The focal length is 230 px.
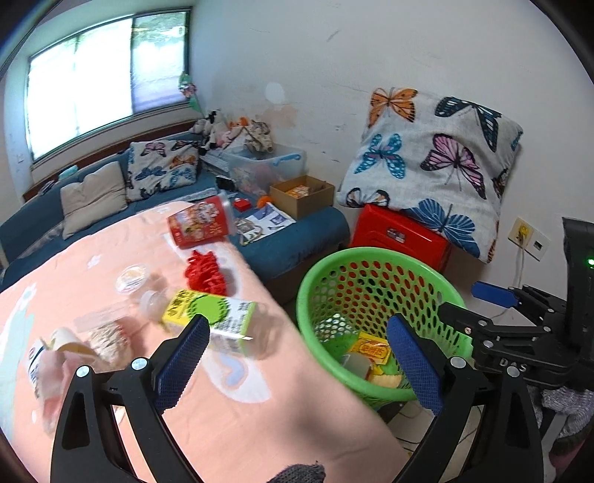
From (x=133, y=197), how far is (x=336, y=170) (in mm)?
1437

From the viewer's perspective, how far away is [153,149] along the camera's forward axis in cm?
139.4

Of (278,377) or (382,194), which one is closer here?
(278,377)

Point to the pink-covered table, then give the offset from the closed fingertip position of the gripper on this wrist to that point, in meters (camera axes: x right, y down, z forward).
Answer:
(260,416), offset (-0.034, 0.123, 0.047)

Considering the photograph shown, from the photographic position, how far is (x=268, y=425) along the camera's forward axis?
17.0cm

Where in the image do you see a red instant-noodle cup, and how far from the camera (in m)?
(197, 227), 0.366 m

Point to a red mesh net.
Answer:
(204, 271)

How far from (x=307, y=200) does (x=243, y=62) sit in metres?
1.20

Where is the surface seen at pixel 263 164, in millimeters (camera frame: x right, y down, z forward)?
(-161, -425, 1038)

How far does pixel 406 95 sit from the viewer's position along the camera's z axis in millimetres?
532

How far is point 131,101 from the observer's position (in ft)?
5.18

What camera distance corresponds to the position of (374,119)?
67.5 cm

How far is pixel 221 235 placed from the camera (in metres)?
0.40

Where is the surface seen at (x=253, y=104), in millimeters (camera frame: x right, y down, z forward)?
(-298, -1019, 1308)

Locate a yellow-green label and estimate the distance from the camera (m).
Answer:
[214,321], 0.216 m

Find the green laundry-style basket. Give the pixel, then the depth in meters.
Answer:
[379, 256], 0.395 meters

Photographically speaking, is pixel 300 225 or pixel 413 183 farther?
pixel 300 225

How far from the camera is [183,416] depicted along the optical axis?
0.543 ft

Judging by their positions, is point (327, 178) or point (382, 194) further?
point (327, 178)

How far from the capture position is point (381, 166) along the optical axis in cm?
67.2

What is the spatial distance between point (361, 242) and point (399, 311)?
311 millimetres

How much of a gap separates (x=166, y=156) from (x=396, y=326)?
188.7cm
